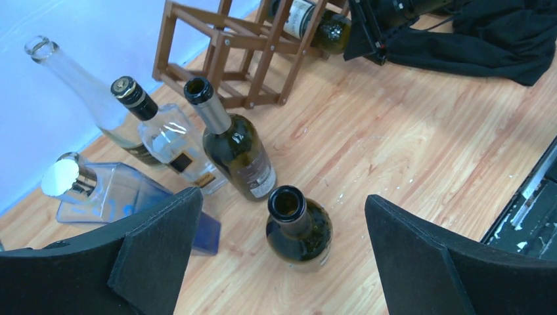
finger-to-dark bottle located at x=298, y=221 gap - 3.1 in
